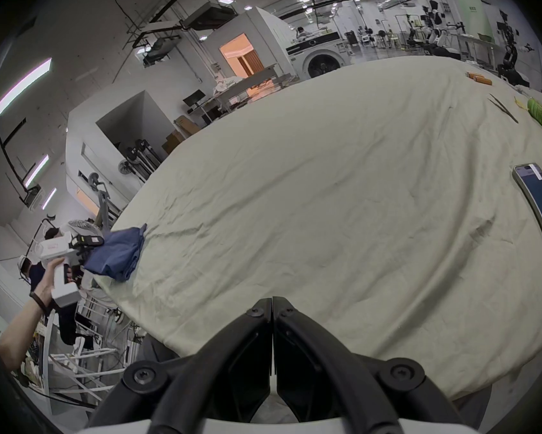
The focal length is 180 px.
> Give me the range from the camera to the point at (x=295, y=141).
34.4 cm
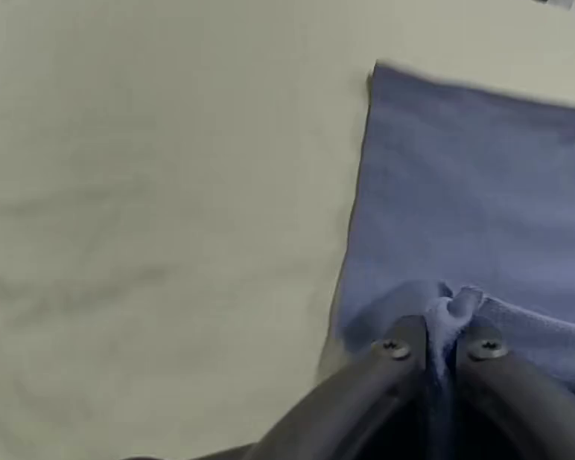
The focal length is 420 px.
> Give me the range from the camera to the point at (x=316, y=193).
30.0 cm
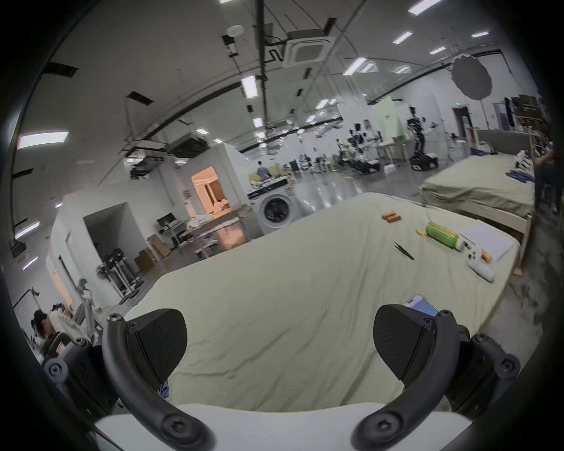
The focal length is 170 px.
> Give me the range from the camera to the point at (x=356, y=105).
535.7 cm
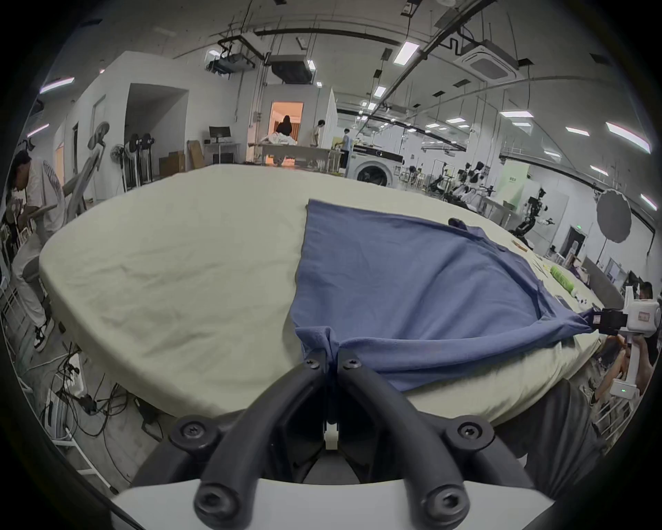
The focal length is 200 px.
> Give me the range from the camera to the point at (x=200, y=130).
378.3 cm
